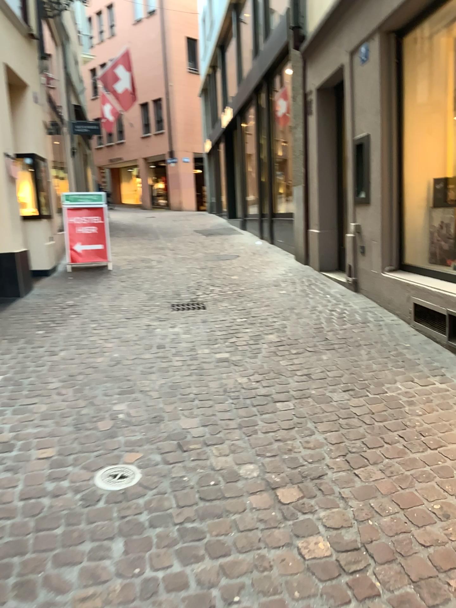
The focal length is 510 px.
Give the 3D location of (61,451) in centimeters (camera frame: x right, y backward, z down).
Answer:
(-81, -250, 76)

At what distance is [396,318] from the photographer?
458 centimetres

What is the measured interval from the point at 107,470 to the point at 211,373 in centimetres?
129

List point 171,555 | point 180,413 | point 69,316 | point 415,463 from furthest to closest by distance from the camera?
1. point 69,316
2. point 180,413
3. point 415,463
4. point 171,555

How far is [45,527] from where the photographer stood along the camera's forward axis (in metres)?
1.94

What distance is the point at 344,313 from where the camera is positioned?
4797 millimetres

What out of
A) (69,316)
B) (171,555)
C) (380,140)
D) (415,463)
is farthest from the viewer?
(69,316)

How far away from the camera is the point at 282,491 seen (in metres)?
2.16

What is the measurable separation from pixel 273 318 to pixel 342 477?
256 centimetres

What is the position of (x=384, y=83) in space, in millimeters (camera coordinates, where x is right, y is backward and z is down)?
(1394, -4488, -1892)

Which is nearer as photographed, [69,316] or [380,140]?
[380,140]

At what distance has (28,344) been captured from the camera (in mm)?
4176

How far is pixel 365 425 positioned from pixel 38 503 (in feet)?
5.31

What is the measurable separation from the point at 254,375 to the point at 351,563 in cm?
175

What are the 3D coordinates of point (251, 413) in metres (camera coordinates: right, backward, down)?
(0.14, -2.89, 0.66)

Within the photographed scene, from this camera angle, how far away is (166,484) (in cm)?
222

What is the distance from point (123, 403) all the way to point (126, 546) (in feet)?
4.14

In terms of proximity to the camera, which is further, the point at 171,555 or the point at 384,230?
the point at 384,230

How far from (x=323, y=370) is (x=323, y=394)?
0.39 metres

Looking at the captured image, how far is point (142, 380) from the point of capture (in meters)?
3.41

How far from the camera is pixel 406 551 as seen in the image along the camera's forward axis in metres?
1.79

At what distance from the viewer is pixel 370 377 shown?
327 cm
